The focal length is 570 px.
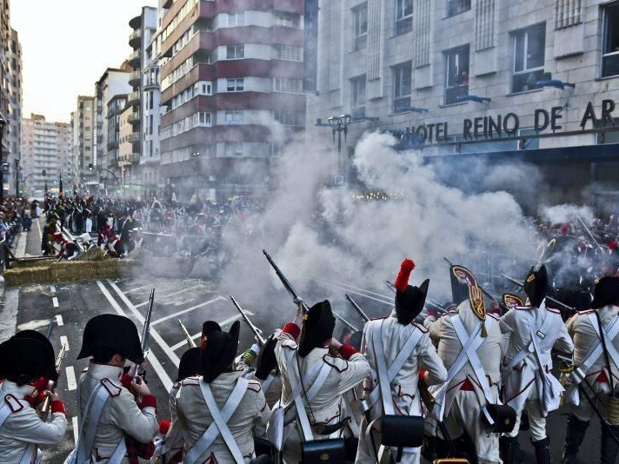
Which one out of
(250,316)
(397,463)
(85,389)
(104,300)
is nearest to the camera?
(85,389)

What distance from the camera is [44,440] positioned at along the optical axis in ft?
11.2

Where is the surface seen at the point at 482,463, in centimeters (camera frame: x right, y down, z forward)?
(143, 191, 477)

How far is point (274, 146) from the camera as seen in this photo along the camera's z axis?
36.3 m

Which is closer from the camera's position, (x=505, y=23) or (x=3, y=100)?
(x=505, y=23)

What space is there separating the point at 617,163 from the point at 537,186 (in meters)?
2.50

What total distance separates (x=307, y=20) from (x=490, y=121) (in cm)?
1044

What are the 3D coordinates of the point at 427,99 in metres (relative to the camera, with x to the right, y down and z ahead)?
(4.24, -4.77, 20.74)

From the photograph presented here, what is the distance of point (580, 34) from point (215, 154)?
30.2m

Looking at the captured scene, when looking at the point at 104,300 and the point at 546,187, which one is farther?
the point at 546,187

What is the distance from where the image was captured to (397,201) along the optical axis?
13943 mm

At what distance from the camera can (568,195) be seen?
16.7m

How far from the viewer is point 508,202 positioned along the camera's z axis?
1394 centimetres

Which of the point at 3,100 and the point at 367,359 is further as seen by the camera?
the point at 3,100

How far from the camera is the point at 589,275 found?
10.8 meters

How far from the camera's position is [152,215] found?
84.8 ft

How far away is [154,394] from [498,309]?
4393 mm

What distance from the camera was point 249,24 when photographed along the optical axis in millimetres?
36328

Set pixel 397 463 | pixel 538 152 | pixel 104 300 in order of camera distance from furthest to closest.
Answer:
pixel 538 152 → pixel 104 300 → pixel 397 463

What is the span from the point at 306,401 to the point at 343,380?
0.99 ft

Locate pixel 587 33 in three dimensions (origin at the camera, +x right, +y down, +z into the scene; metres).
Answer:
(7.43, -5.31, 15.51)

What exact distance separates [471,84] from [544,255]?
9429mm

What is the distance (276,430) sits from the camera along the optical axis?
13.6 ft
